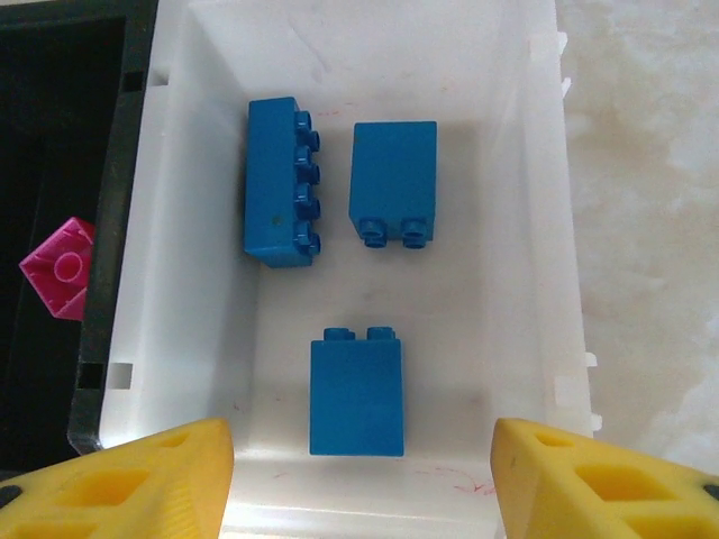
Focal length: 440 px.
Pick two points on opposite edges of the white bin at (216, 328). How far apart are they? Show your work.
Actual span ≈ 11.9 cm
Edge pixels: (123, 268), (575, 268)
Span in the image = 575 − 123 = 452 px
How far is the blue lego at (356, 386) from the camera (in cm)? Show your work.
Actual span ≈ 3.8 cm
Edge pixels: (356, 340), (356, 455)
Span in the image = 455 − 340 = 115 px
Distance = focal length × actual span ÷ span in the image = 440 × 3.8 ÷ 115 = 14.5 cm
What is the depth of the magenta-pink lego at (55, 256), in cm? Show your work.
Actual span ≈ 3.5 cm
Edge pixels: (48, 308), (60, 228)
Span in the image = √((60 − 48)² + (308 − 228)²) = 81 px
Distance = focal length × actual span ÷ span in the image = 440 × 3.5 ÷ 81 = 19.0 cm
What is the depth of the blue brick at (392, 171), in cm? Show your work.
Actual span ≈ 4.6 cm
Edge pixels: (391, 240), (394, 122)
Span in the image = √((394 − 391)² + (240 − 122)²) = 118 px
Distance = focal length × actual span ÷ span in the image = 440 × 4.6 ÷ 118 = 17.2 cm
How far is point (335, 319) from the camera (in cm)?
19.1
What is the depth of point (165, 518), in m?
0.063
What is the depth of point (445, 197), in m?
0.195
